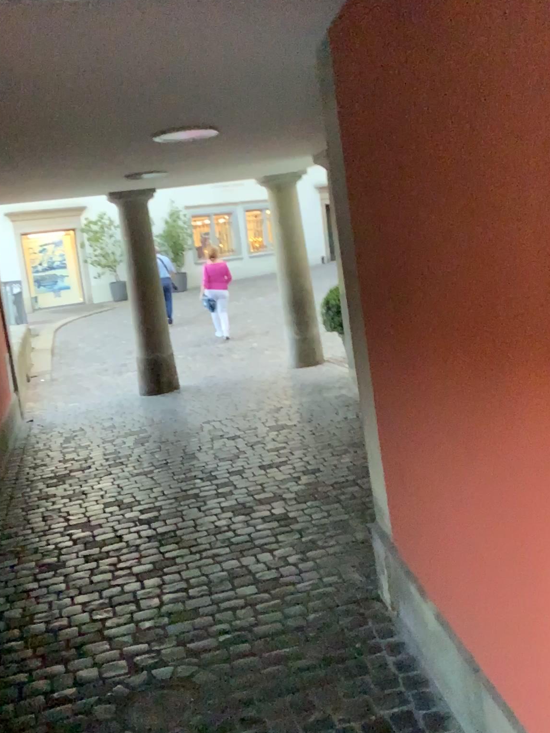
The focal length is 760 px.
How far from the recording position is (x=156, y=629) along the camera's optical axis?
2.91m

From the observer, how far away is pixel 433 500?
212 centimetres

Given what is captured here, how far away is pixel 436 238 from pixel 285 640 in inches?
63.7

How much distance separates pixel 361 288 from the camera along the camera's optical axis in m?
2.54

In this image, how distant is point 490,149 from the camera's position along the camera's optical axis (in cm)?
138

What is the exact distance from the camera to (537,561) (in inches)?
59.1

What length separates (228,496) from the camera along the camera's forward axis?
14.3ft

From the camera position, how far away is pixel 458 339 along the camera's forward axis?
1.72 meters

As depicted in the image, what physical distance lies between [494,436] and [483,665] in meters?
0.65

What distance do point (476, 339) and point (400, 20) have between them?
29.8 inches

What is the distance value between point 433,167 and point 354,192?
725 millimetres

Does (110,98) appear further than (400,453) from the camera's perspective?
Yes

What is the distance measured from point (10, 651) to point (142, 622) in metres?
0.49

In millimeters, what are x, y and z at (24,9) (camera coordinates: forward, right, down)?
(1808, -616, -878)

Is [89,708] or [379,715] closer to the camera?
[379,715]

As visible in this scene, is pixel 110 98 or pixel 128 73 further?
pixel 110 98

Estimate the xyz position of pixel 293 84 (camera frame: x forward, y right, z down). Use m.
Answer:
(3.17, 0.08, -1.20)

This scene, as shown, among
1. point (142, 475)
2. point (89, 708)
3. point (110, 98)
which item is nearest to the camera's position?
point (89, 708)

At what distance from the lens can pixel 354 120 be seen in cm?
224

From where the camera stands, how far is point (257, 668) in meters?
2.56

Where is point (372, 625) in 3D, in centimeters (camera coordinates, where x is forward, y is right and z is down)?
(277, 35, 92)

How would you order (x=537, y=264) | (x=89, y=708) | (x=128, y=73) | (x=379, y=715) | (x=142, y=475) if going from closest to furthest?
1. (x=537, y=264)
2. (x=379, y=715)
3. (x=89, y=708)
4. (x=128, y=73)
5. (x=142, y=475)

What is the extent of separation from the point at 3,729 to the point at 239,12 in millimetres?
2264
